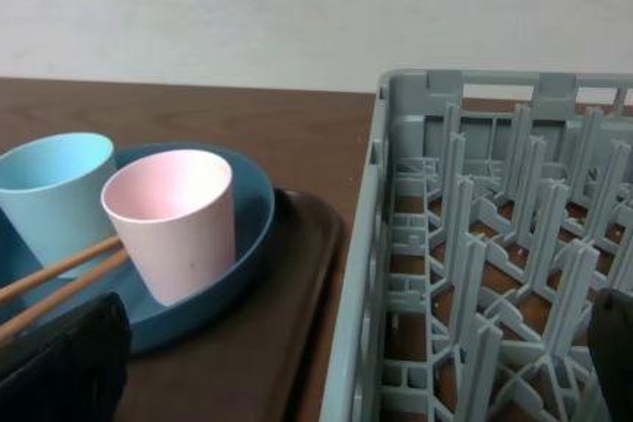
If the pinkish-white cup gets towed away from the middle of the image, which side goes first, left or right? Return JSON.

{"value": "left"}

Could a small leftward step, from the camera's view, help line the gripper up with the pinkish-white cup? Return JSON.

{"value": "yes"}

